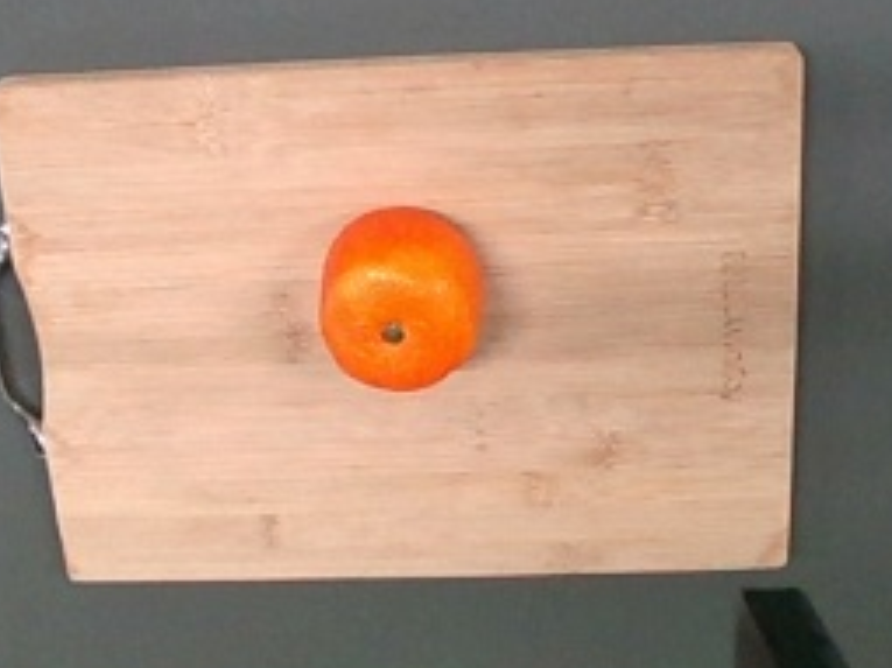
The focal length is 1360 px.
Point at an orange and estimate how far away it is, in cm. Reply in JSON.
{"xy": [400, 285], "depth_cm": 51.2}
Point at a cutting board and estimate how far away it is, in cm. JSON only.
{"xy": [610, 435], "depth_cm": 58.9}
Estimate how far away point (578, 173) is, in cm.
55.3
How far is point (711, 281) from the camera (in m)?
0.564
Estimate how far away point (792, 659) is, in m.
0.130
